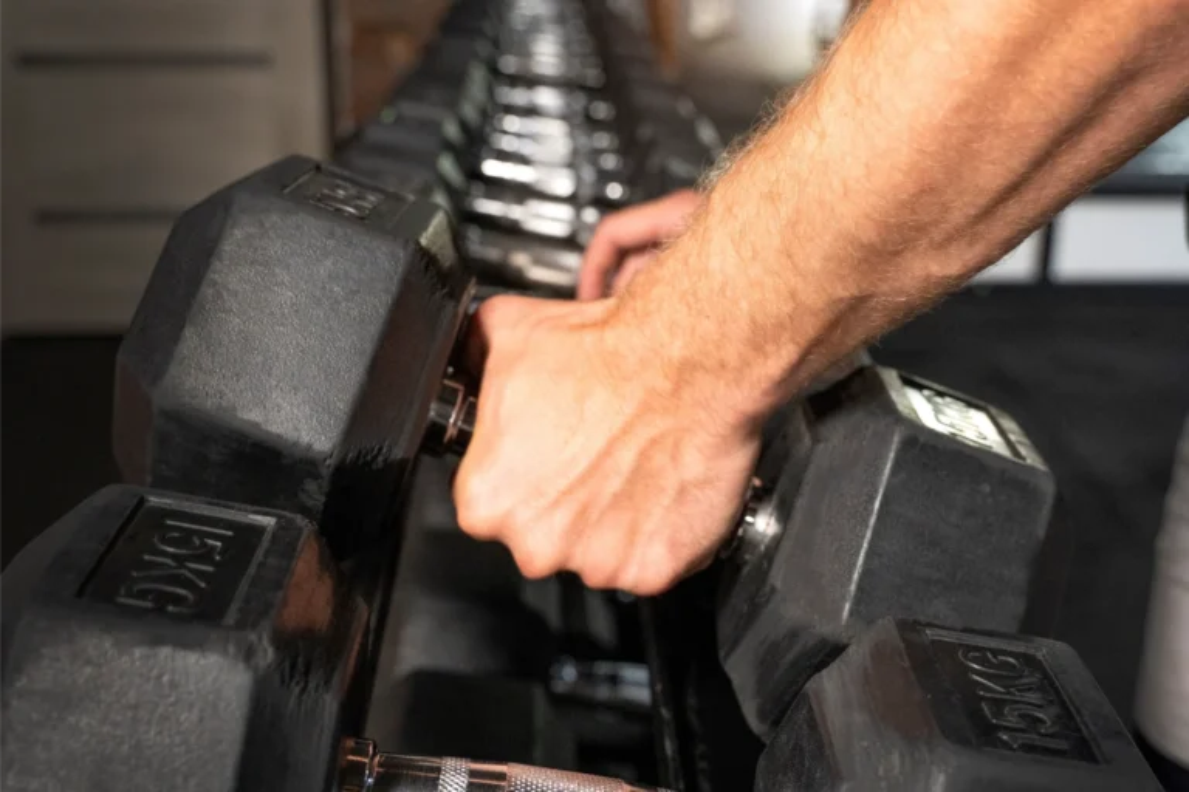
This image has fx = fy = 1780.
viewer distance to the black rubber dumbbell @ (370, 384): 60 centimeters
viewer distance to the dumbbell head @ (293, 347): 59 centimeters
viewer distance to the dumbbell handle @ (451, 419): 65 centimeters
